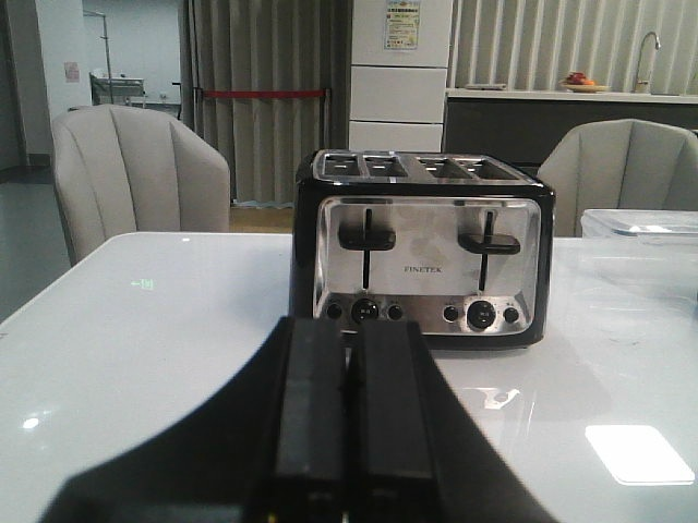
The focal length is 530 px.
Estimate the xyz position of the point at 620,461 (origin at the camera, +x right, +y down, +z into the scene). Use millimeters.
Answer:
(198, 164, 395)

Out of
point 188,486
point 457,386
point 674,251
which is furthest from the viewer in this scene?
point 674,251

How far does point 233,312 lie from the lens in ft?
2.046

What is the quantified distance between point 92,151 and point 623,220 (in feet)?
4.328

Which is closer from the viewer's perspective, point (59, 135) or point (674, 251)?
point (674, 251)

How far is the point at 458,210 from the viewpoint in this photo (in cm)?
49.8

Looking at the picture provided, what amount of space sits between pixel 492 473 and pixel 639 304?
0.706 metres

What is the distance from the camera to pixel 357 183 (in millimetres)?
500

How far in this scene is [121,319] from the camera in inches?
23.45

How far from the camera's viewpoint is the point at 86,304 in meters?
0.633

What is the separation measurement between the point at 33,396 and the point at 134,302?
197mm

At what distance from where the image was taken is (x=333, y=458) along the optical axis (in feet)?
0.246

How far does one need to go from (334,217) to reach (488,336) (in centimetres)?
19.0

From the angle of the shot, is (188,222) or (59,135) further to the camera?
(188,222)

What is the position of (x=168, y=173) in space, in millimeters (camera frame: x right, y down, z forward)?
(-566, -198, 1674)

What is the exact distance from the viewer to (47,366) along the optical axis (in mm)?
498

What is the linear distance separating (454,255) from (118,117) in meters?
1.379

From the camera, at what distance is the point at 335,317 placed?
20.47 inches

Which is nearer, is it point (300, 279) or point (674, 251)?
point (300, 279)

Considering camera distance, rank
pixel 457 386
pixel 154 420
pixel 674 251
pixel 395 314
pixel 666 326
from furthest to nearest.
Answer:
pixel 674 251
pixel 666 326
pixel 395 314
pixel 457 386
pixel 154 420

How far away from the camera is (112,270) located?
73.9 centimetres

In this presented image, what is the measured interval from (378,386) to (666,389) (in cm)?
50.5

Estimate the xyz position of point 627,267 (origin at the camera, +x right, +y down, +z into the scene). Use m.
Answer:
(0.396, 0.043, 0.770)
